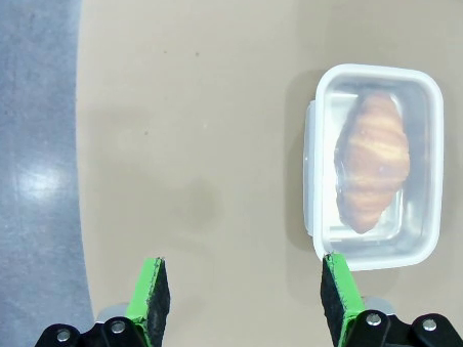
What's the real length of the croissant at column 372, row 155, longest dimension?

Approx. 13.8 centimeters.

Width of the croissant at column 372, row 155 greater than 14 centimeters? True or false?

False.

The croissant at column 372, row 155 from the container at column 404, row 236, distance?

Approx. 10.1 centimeters.

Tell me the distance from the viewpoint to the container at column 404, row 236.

Approx. 39.5 centimeters.

